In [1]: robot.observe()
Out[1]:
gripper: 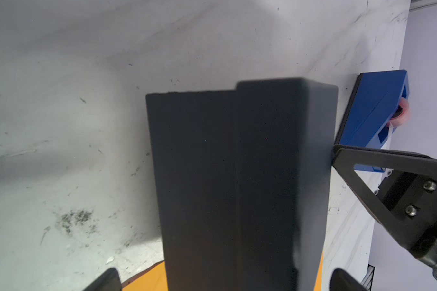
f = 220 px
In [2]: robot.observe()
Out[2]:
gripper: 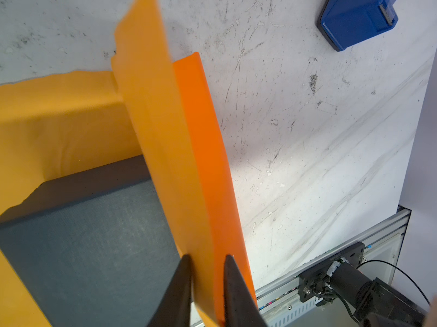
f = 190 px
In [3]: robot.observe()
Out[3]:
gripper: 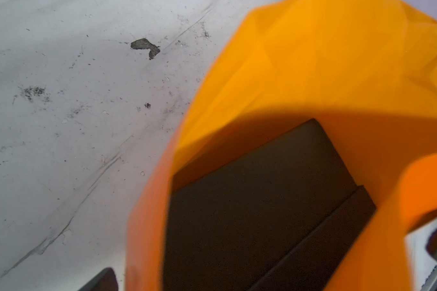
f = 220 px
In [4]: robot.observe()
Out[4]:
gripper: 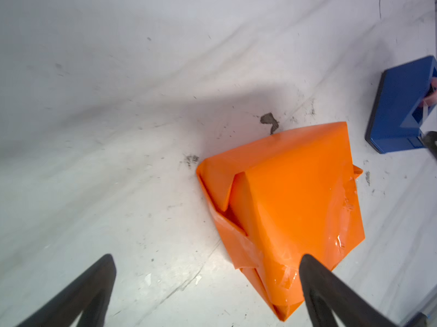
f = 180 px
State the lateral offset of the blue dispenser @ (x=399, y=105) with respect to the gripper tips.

0.336m right

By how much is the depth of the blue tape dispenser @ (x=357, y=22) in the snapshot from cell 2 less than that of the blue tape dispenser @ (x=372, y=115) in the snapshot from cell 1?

0.118m

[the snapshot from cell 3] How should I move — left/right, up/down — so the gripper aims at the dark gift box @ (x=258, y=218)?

0.017m right; 0.012m up

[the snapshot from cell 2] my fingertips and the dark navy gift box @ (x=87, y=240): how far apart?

around 0.087m

